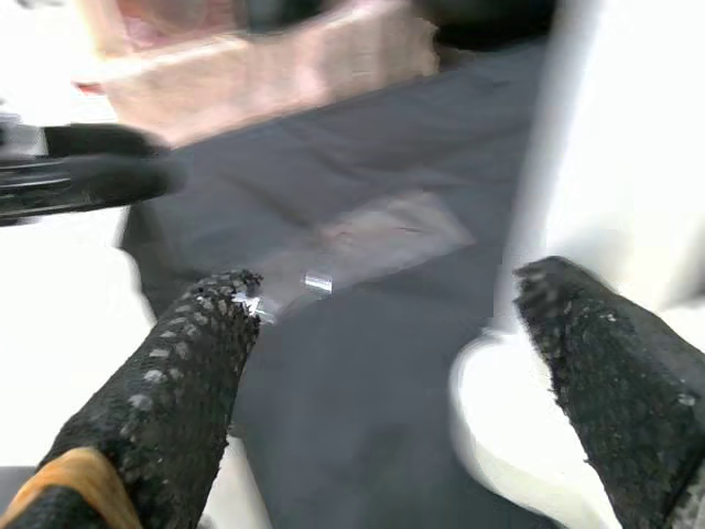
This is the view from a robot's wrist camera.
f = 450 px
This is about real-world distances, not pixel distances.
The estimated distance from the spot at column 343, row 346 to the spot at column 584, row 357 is 7.0 inches.
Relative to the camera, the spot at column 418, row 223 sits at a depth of 12.6 inches.
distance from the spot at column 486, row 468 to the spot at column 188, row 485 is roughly 5.8 inches
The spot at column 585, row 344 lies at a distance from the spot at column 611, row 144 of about 1.8 inches.
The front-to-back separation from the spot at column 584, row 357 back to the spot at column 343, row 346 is 6.6 inches.
